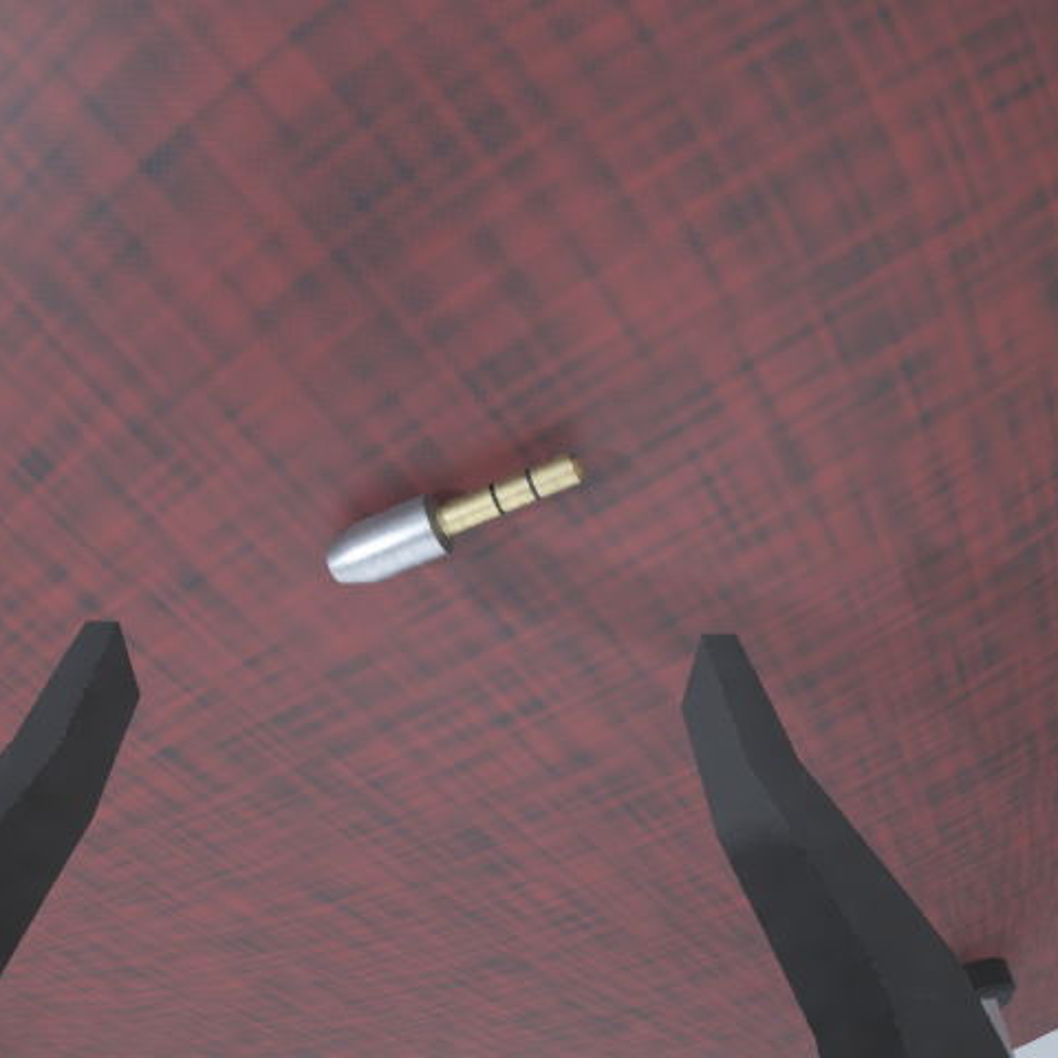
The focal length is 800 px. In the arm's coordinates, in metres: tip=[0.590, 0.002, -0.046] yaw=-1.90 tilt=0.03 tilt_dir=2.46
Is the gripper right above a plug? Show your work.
Plug: pixel (435, 523)
Going straight down, the gripper lands at: (417, 535)
Gap right in the image ≈ 0.004 m
Gap up in the image ≈ 0.001 m
Image right, in the arm's axes = (cos(yaw), sin(yaw)) = (cos(-1.90), sin(-1.90)) = (-0.323, -0.946)
Image up, in the arm's axes = (-sin(yaw), cos(yaw)) = (0.946, -0.323)
Move = gap right × image right + gap up × image up = 0.004 × (-0.323, -0.946) + 0.001 × (0.946, -0.323) = (0.000, -0.004) m
Goal = tip + move = (0.590, 0.002) + (0.000, -0.004) = (0.590, -0.002) m
Distance to move = √(0.000² + (-0.004)²) = 0.004 m
Lined up (within 0.02 m)? 0.004 < 0.02, so yes
